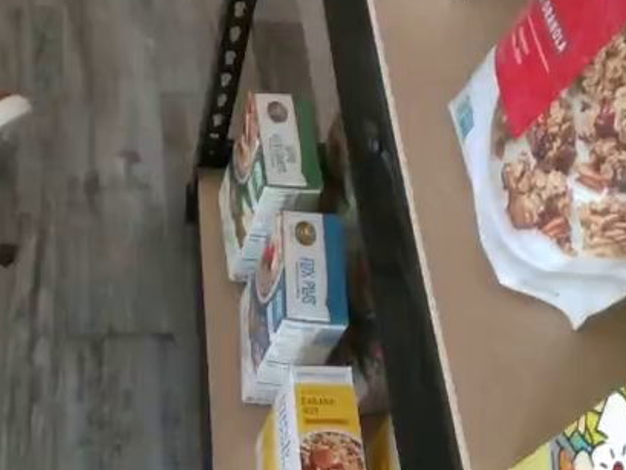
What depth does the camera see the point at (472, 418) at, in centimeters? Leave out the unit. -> 34.0
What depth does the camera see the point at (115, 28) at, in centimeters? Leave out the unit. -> 142.0
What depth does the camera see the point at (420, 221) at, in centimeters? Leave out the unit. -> 38.7
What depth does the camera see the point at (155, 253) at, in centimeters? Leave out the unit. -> 120.1
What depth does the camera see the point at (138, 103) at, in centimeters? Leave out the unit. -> 134.2
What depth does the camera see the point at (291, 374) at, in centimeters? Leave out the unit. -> 84.4
